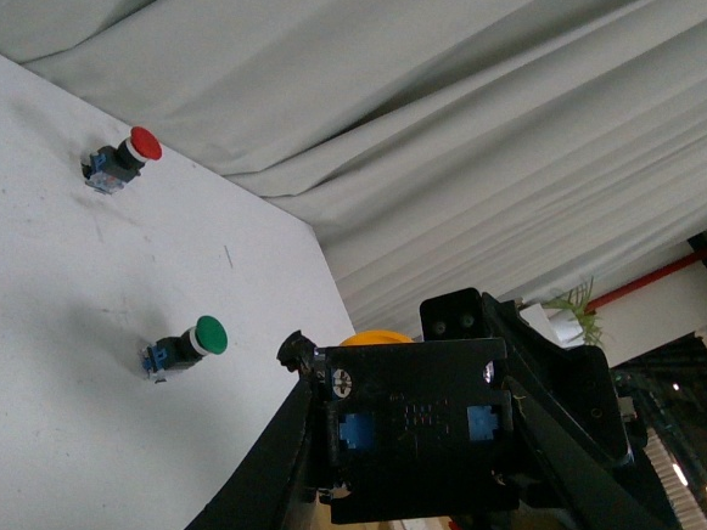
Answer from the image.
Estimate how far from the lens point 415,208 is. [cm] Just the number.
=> 103.7
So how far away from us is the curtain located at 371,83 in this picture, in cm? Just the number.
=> 66.4
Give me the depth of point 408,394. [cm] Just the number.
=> 8.7
